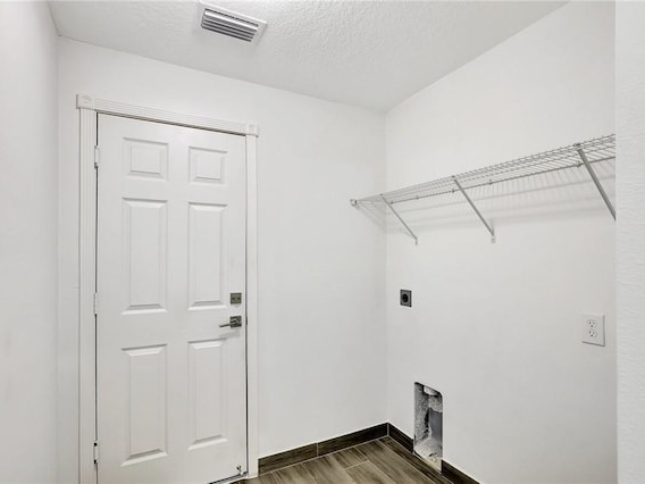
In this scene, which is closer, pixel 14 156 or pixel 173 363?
pixel 14 156

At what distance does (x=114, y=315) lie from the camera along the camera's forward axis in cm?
187

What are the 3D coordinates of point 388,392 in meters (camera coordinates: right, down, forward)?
(0.49, 1.12, 2.65)

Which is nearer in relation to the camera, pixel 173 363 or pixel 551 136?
pixel 551 136

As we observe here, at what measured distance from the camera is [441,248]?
2216 millimetres

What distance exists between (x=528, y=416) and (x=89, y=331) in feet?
7.26

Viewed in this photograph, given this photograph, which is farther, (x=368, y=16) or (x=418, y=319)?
(x=418, y=319)

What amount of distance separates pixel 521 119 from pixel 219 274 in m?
1.81

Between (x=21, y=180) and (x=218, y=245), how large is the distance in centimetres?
105

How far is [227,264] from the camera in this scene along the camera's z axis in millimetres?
2150

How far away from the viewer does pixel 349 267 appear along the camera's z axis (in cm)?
256

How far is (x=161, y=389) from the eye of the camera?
1.96 metres

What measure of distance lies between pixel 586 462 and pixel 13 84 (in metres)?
2.53

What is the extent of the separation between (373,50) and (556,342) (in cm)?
170

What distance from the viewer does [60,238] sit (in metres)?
1.76

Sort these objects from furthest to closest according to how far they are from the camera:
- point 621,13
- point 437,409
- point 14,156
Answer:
1. point 437,409
2. point 14,156
3. point 621,13

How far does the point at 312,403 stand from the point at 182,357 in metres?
0.93

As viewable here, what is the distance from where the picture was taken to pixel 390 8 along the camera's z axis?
1.60 m

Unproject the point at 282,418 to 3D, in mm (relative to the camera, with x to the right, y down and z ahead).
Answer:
(-258, 1129, 2283)

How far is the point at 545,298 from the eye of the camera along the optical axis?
5.43 feet

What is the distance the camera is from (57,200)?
1.75 m

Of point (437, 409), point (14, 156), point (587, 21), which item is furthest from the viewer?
point (437, 409)

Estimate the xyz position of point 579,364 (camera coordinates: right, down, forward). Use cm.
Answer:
(109, 52, 153)
